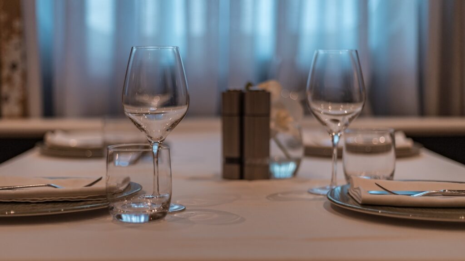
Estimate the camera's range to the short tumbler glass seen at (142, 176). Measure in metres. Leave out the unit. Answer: 1.06
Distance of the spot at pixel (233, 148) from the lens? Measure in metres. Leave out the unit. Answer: 1.37
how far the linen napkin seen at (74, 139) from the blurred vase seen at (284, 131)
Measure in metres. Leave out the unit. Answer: 0.59
